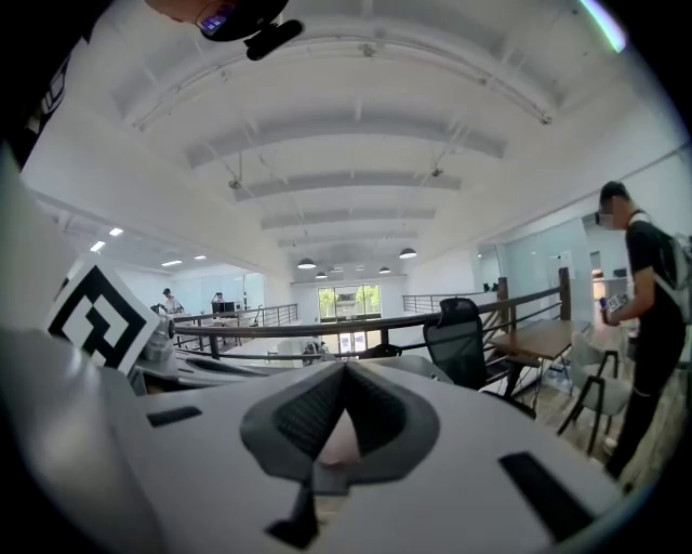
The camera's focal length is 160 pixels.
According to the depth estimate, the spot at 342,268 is twenty-two feet from the camera.
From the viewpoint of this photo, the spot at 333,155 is eight feet away.
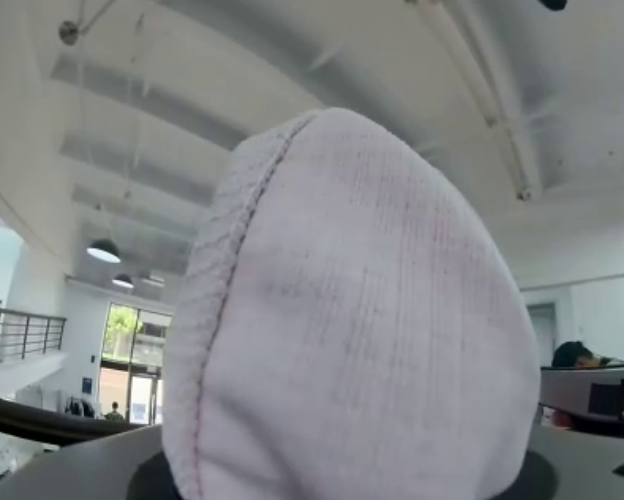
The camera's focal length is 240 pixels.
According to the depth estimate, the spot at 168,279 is eighteen feet from the camera.
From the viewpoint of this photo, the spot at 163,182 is twelve feet away.
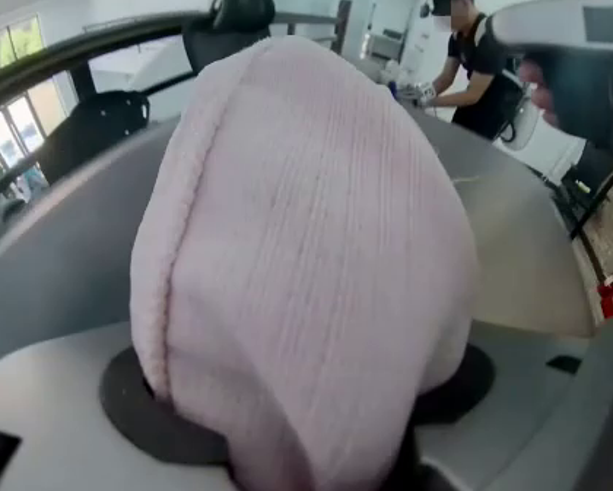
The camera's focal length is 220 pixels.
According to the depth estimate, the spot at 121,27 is one foot from the camera.
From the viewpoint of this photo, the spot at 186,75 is two feet away.
